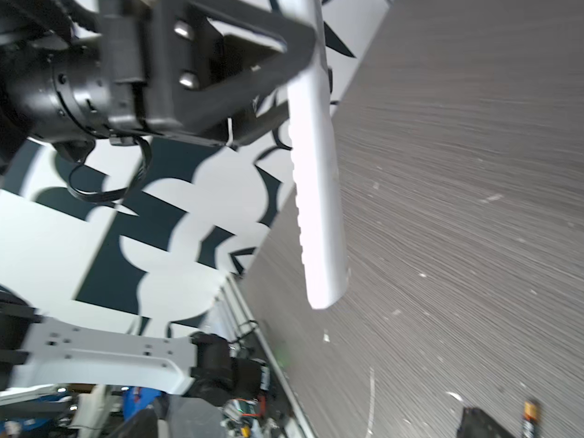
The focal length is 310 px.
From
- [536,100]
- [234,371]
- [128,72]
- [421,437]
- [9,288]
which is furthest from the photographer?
[9,288]

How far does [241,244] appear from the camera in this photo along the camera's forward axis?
81.3 centimetres

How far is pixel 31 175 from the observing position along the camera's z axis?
0.595 m

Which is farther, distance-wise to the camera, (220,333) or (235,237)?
(235,237)

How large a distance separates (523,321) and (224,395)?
418 millimetres

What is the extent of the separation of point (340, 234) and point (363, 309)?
11.75 inches

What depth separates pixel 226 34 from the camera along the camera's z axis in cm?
18.9

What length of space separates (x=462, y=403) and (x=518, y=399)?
0.052 m

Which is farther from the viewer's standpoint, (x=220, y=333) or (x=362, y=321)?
(x=220, y=333)

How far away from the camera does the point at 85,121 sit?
209 millimetres

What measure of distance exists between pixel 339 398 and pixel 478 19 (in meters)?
0.572

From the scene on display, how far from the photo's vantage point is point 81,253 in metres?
0.666

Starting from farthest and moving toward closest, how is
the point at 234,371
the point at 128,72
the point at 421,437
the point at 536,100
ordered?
the point at 234,371 > the point at 536,100 > the point at 421,437 > the point at 128,72

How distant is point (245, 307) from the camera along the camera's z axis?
0.697m

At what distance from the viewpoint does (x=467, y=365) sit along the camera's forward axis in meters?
0.307

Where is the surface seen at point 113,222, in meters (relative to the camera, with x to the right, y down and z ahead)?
(-0.366, 0.011, 0.675)

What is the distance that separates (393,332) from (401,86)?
40.9 centimetres

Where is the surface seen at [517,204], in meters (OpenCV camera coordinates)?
(0.253, -0.014, 0.334)

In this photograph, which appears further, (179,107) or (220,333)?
(220,333)

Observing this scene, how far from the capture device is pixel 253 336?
61.4cm

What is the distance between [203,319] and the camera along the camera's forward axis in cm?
83.0

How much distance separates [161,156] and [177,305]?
1.133 ft

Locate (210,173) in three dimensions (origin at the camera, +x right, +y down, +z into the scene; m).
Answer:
(-0.182, -0.091, 0.729)
